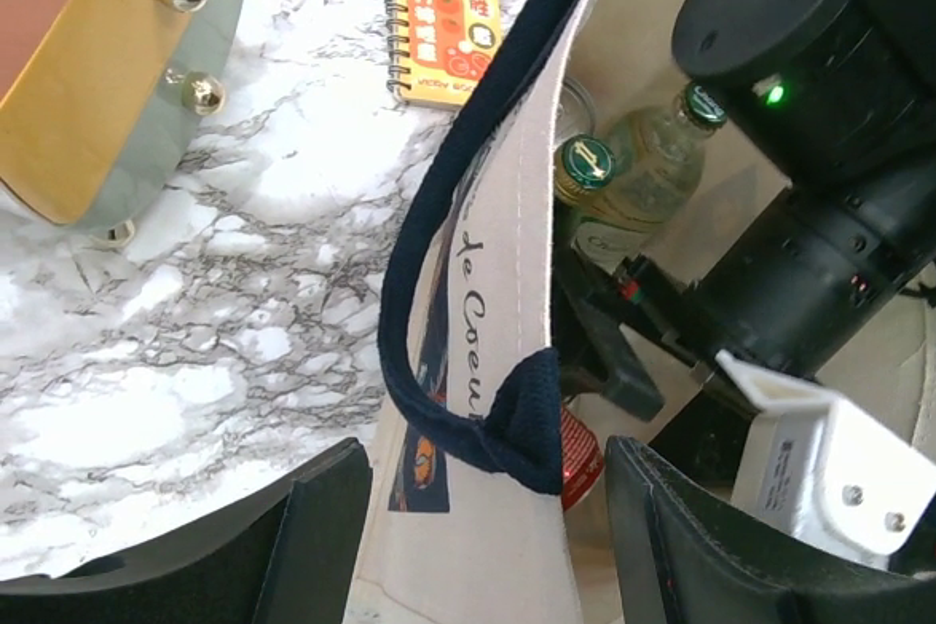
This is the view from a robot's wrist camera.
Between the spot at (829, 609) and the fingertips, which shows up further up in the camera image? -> The fingertips.
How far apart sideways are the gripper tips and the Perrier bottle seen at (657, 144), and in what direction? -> Right: 8.3 cm.
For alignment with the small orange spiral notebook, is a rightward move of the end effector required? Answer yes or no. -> No.
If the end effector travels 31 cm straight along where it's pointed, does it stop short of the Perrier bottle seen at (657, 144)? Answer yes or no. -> No.
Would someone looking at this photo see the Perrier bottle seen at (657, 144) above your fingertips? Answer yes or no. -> Yes.
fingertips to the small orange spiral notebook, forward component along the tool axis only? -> Approx. 39.8 cm.
